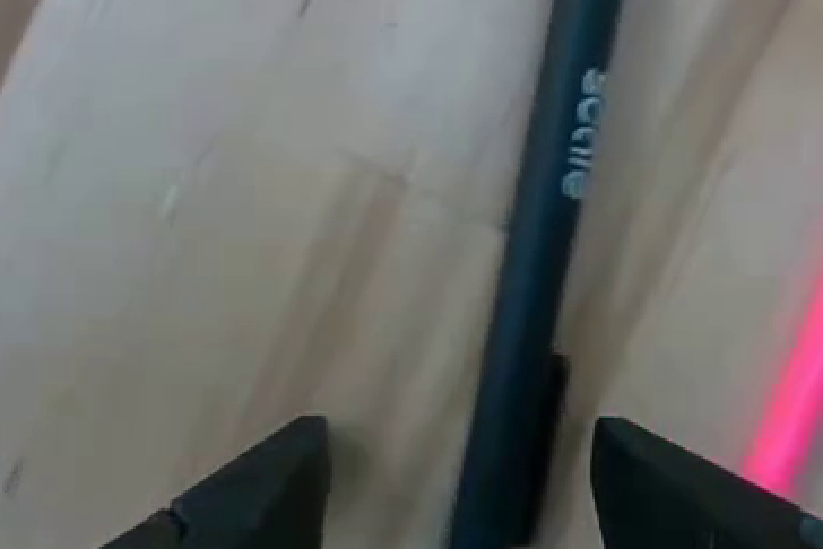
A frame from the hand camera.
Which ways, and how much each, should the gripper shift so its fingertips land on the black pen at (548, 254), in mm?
Relative to the gripper's fingertips, the black pen at (548, 254) is positioned 10 mm right, 30 mm up and 5 mm forward.
